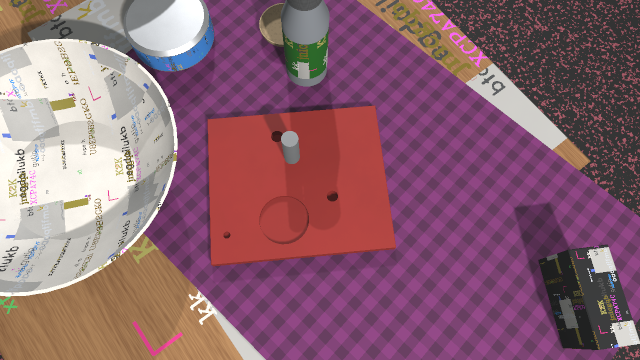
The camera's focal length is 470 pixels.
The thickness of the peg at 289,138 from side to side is 1.5 cm.
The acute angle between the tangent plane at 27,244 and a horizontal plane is 43 deg.
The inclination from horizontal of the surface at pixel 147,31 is 0 deg.
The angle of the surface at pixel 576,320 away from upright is 0 deg.
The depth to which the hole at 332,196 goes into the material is 0.9 cm.
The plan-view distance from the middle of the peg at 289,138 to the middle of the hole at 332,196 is 5.4 cm.
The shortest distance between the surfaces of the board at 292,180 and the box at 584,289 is 13.1 cm.
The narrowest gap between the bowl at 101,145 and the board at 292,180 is 4.2 cm.
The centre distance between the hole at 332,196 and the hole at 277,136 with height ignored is 8.0 cm.
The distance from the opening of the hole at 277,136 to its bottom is 0.9 cm.
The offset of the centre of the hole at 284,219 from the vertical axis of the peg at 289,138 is 6.2 cm.
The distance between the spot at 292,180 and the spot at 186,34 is 17.9 cm.
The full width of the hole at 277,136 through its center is 1.2 cm.
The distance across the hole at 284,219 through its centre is 4.5 cm.
